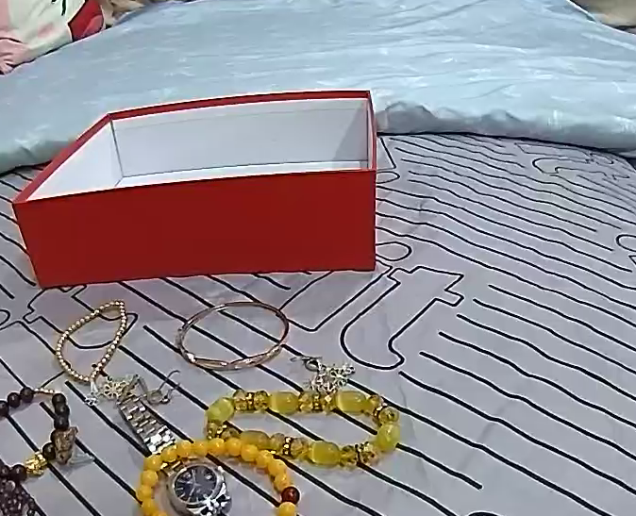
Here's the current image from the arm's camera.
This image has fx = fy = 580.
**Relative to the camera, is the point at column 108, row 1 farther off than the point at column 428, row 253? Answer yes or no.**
Yes.

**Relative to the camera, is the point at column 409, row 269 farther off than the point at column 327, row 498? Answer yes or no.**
Yes.

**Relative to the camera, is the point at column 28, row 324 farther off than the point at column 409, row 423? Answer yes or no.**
Yes.

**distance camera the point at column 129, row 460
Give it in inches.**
9.7 inches.

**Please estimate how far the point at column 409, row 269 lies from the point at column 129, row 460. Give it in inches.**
7.8 inches.

